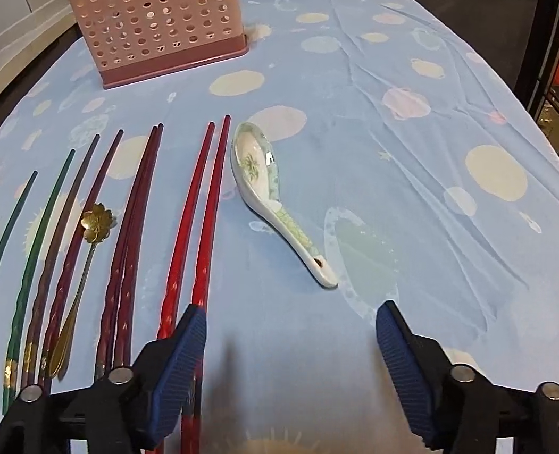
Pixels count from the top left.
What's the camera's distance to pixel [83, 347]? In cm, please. 15.6
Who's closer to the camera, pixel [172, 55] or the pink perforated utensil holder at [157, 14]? pink perforated utensil holder at [157, 14]
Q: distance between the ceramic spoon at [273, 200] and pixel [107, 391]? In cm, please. 14.7
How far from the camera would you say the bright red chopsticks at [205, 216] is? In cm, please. 19.8
